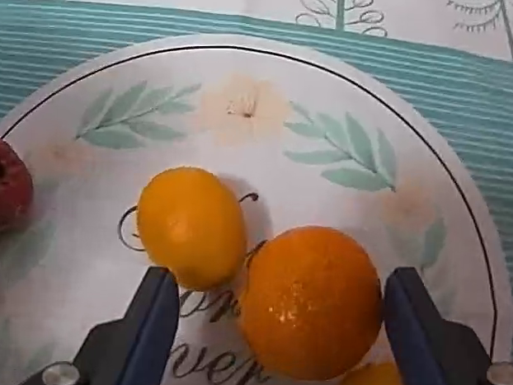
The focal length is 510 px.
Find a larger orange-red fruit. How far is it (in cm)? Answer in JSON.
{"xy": [308, 321], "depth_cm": 10.8}
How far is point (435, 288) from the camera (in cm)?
15.4
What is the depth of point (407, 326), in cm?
9.7
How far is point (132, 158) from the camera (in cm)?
17.2
